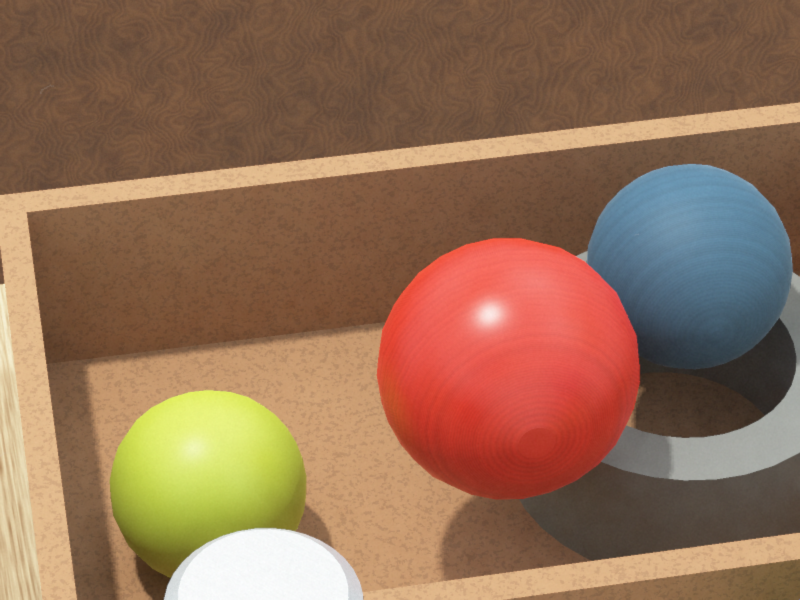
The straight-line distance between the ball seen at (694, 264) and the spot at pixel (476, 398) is 10 centimeters.
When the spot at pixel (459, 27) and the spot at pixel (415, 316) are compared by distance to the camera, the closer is the spot at pixel (415, 316).
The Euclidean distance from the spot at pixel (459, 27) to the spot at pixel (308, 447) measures 52 centimeters.
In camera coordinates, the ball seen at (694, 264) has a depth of 90 centimeters.
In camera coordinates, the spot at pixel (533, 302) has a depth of 85 centimeters.
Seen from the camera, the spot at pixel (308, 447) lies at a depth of 97 centimeters.
